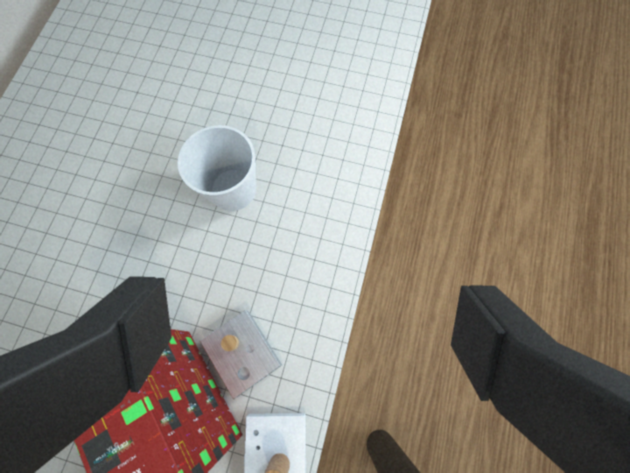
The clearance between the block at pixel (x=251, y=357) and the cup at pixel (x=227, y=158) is 13 centimeters.
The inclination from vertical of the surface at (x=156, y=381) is 0 deg.
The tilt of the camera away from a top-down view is 17 deg.
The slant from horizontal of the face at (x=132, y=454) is 0 deg.
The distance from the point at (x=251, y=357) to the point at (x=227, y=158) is 25 centimeters.
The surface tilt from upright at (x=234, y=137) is 10 deg.
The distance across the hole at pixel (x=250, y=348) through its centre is 1 centimeter.
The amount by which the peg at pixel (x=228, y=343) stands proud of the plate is 1 centimeter.
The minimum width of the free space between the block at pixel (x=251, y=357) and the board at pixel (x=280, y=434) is 2 centimeters.
